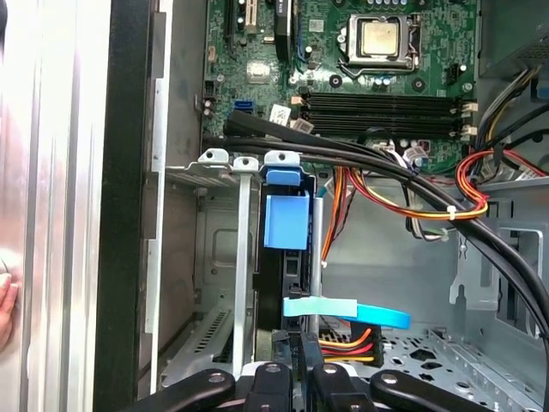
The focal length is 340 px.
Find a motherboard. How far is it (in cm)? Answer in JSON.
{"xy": [376, 72], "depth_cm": 30.5}
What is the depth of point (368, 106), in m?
0.30
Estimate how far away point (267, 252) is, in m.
0.17
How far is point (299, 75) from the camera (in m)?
0.31
